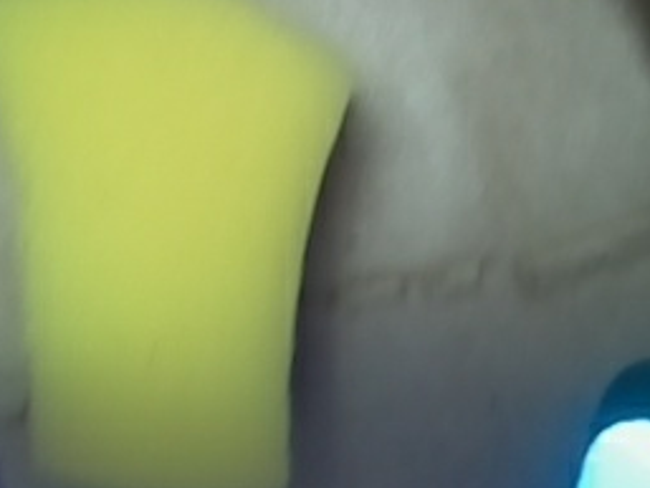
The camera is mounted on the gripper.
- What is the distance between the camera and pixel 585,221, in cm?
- approximately 11.2 centimetres
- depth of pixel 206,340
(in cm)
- approximately 8.4 centimetres
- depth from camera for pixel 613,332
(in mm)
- approximately 112 millimetres
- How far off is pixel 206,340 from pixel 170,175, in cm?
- approximately 1.7 centimetres
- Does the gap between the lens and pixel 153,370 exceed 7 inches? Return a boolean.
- false
